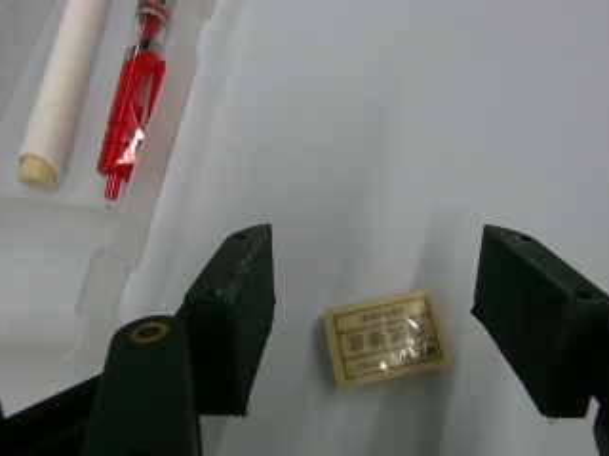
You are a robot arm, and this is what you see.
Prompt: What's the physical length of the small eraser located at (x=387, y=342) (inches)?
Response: 1.3 inches end to end.

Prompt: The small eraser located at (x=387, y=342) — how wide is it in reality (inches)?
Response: I'd put it at 0.9 inches.

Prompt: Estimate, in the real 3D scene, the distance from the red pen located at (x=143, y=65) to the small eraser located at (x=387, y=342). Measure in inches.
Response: About 5.1 inches apart.

